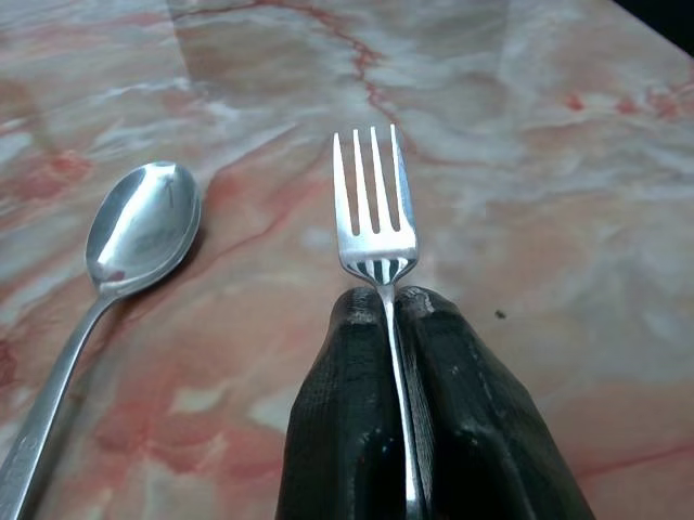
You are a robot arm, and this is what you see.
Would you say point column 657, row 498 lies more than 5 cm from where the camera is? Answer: yes
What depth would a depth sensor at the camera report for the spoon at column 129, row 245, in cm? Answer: 14.6 cm
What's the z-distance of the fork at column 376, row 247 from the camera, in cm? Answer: 13.6 cm
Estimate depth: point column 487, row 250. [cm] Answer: 15.2 cm
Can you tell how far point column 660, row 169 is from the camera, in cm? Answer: 17.9 cm
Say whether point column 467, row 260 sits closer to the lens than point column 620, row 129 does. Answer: yes
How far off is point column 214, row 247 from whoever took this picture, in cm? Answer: 16.7 cm
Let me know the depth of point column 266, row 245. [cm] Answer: 16.5 cm
